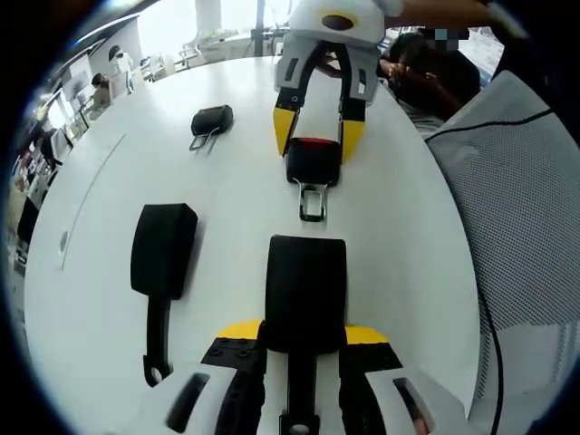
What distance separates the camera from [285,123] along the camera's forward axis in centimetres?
15.7

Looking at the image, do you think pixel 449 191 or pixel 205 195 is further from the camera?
pixel 449 191

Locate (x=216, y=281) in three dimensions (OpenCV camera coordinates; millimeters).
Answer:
(-62, 36, 129)

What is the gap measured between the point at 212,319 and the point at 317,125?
0.237 metres

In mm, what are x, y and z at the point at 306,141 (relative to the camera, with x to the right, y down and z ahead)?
(6, -82, 161)

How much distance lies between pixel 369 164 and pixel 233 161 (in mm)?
145

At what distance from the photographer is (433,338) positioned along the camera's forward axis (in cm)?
11.5

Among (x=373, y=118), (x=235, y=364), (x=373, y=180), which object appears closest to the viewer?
(x=235, y=364)

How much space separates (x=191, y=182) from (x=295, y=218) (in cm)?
11.4

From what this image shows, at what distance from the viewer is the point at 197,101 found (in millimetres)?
253

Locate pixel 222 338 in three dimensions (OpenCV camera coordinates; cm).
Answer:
(-4.0, 5.5, 8.3)

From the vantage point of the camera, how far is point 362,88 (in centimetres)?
14.0

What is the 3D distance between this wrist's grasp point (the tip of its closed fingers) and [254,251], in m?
0.063

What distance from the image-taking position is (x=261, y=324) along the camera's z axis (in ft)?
0.334

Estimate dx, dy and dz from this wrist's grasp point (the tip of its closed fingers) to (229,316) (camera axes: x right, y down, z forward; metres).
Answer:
(-0.053, 0.001, 0.003)

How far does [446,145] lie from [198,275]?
0.347 m

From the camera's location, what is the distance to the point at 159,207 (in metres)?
0.120

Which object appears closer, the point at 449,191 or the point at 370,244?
the point at 370,244

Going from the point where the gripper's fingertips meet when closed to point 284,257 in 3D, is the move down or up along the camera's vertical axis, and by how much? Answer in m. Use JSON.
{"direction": "up", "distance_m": 0.043}

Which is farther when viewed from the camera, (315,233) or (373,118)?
(373,118)

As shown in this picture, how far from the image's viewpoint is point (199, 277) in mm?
129

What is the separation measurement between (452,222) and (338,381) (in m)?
0.197

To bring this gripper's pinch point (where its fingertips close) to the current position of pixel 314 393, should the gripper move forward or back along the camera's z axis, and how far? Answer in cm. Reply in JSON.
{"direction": "back", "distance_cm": 2.6}

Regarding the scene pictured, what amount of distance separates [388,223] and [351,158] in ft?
0.273

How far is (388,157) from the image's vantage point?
7.88 inches

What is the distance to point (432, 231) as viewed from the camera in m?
0.159

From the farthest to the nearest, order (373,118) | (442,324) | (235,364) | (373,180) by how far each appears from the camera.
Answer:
(373,118) → (373,180) → (442,324) → (235,364)
